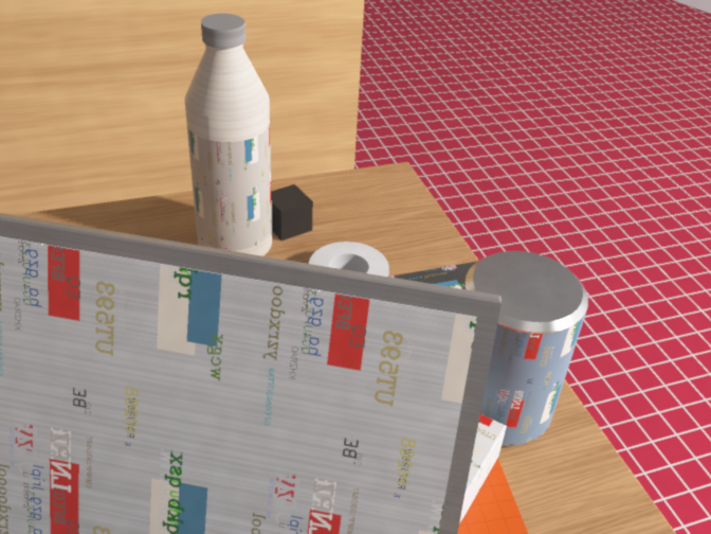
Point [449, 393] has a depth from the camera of 35 cm.
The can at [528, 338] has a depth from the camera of 44 cm.
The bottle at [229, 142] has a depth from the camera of 57 cm.
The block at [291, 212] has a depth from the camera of 66 cm.
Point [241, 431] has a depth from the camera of 37 cm.
